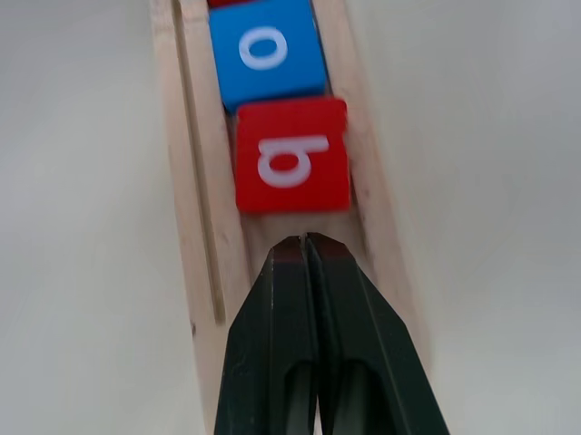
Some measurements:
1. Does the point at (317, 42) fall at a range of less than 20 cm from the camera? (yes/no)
yes
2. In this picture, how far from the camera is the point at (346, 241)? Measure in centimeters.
10.4 cm
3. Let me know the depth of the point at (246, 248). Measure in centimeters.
10.3 cm
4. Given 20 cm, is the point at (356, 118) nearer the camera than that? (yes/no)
yes
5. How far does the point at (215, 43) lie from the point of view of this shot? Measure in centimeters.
11.0 cm
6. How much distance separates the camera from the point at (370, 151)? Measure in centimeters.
10.8 cm
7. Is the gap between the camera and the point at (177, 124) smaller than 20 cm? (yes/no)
yes
